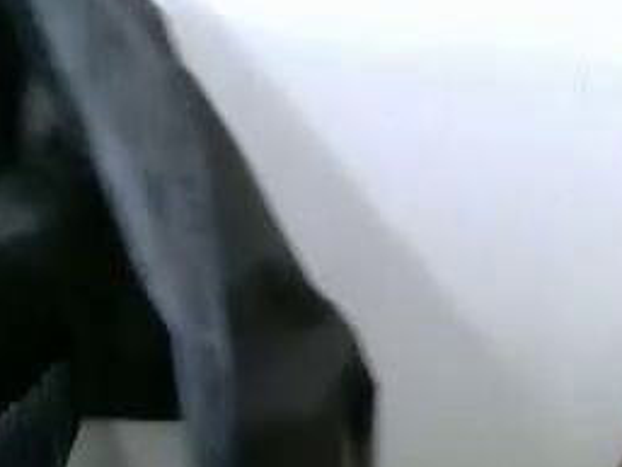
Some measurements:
- The point at <507, 42> is how far from the camera?
- 137 millimeters
- Distance, the point at <361, 49> to the point at <383, 76>?
- 5 millimeters
- Compute the depth of the point at <361, 49> in camera coordinates.
- 123 millimeters
- Give the depth of the point at <523, 177> relative to the camera.
- 142 millimeters
- At what distance from the camera does the point at <390, 44> appear?
- 124 millimeters
- So how far is the point at <390, 44> from the point at <523, 177>?
- 34 millimeters
- How far back from the lens is the point at <383, 76>?
- 125 millimeters
